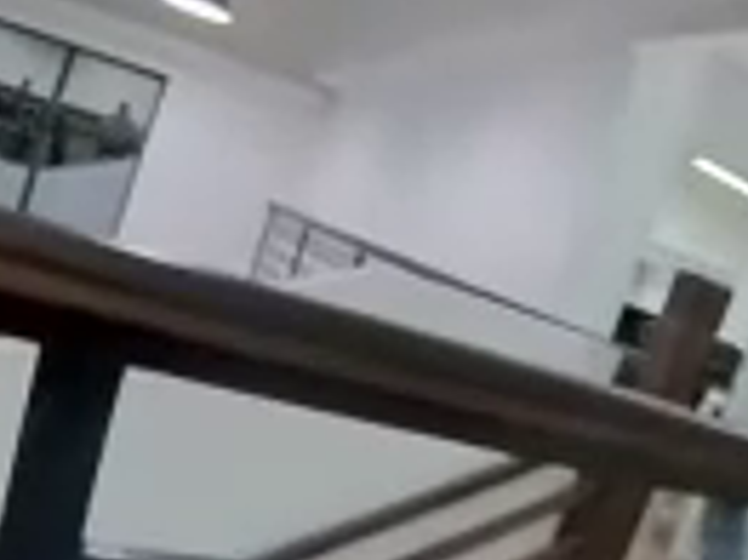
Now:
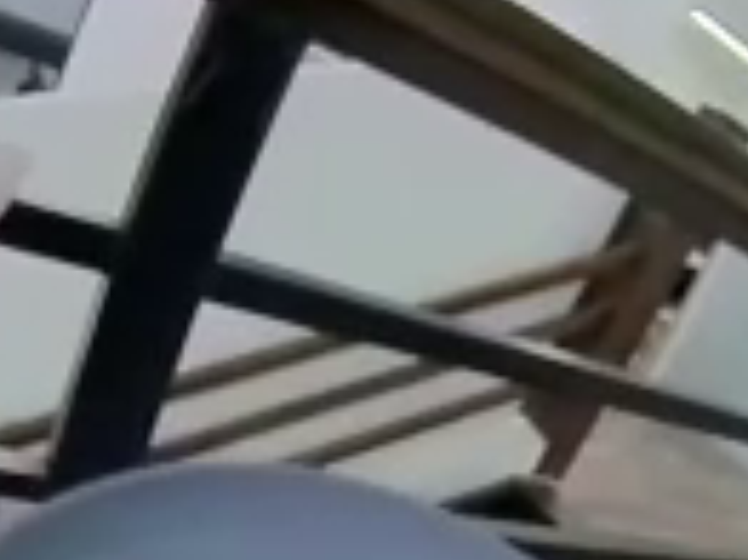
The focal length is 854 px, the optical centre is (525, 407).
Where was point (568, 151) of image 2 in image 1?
[408, 423]
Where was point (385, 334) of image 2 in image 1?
out of view
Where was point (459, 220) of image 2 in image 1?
hidden
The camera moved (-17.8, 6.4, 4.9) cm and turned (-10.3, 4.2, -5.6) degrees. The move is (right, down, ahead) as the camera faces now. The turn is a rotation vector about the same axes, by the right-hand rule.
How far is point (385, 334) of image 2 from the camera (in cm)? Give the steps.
In image 1: out of view, so can't triangulate
Estimated depth ≈ 61.4 cm
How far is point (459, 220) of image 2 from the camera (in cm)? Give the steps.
In image 1: hidden, so can't triangulate
Estimated depth ≈ 227.6 cm
